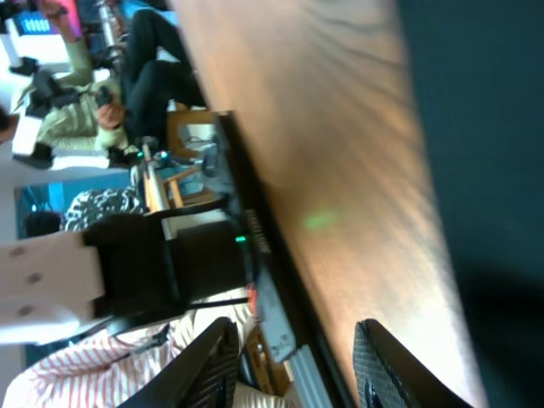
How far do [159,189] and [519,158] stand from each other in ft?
5.302

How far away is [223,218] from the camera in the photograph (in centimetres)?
33.1

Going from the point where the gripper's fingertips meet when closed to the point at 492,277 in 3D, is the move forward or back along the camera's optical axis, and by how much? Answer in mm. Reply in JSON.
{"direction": "forward", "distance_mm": 43}

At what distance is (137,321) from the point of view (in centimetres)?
26.2

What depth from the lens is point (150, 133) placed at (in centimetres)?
165.2

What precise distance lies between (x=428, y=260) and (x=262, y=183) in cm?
20.7

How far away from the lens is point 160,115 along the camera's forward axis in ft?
5.323

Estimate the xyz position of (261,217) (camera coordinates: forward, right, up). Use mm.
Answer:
(336, -9, -12)

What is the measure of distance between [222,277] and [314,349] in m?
0.095

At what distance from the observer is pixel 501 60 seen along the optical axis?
4.73 inches

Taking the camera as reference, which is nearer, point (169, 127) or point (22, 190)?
point (169, 127)

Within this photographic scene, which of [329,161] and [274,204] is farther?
[274,204]

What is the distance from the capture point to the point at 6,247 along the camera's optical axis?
21.4 centimetres

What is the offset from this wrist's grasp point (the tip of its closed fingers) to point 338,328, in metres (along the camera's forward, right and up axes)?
(0.165, 0.042, -0.054)

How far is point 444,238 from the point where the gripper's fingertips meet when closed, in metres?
0.095

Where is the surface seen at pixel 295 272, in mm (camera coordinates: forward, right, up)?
(311, 20, -58)

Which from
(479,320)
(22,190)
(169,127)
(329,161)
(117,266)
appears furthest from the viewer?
(22,190)

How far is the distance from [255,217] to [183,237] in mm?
66

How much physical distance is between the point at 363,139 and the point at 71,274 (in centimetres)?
19.1

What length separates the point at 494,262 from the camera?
0.136 m

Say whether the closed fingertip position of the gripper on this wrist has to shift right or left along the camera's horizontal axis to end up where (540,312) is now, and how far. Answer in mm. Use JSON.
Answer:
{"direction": "right", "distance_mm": 88}

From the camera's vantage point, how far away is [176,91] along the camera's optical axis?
158.1 centimetres

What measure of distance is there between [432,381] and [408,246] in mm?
127

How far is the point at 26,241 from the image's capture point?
8.76 inches

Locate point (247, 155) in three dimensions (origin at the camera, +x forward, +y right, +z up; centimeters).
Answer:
(37.7, -2.4, 4.9)

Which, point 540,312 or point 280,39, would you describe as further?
point 280,39

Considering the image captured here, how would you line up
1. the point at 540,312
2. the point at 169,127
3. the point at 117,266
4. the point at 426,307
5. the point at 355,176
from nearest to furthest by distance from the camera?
the point at 540,312 → the point at 426,307 → the point at 355,176 → the point at 117,266 → the point at 169,127
